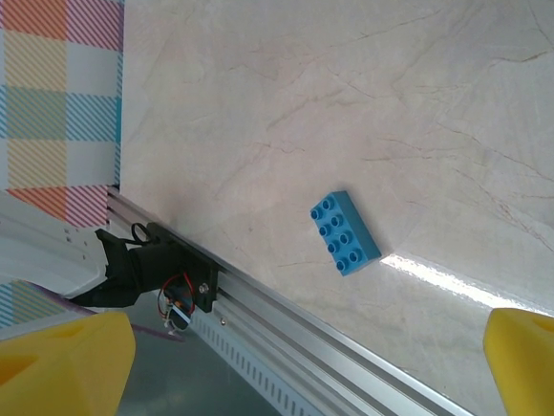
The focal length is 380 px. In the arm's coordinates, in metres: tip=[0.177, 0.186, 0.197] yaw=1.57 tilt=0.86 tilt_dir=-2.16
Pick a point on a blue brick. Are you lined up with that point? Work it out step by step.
Blue brick: pixel (351, 246)
Going straight down, the gripper lands at: (519, 237)
Error right in the image ≈ -0.117 m
Error up in the image ≈ -0.016 m
Image right, in the arm's axes = (cos(yaw), sin(yaw)) = (cos(1.57), sin(1.57)) = (0.001, 1.000)
Image up, in the arm's axes = (-sin(yaw), cos(yaw)) = (-1.000, 0.001)
Move = error right × image right + error up × image up = -0.117 × (0.001, 1.000) + (-0.016) × (-1.000, 0.001) = (0.016, -0.117) m
Goal = tip + move = (0.177, 0.186) + (0.016, -0.117) = (0.193, 0.069) m
Distance to move = √(0.016² + (-0.117)²) = 0.118 m
Lined up (within 0.02 m)? 0.118 ≥ 0.02, so no
